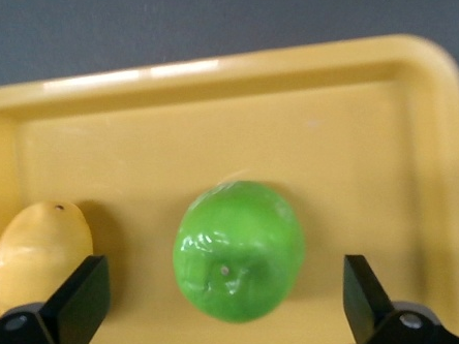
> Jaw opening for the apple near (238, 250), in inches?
Close to 3 in.
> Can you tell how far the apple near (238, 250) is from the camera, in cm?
20 cm, roughly.
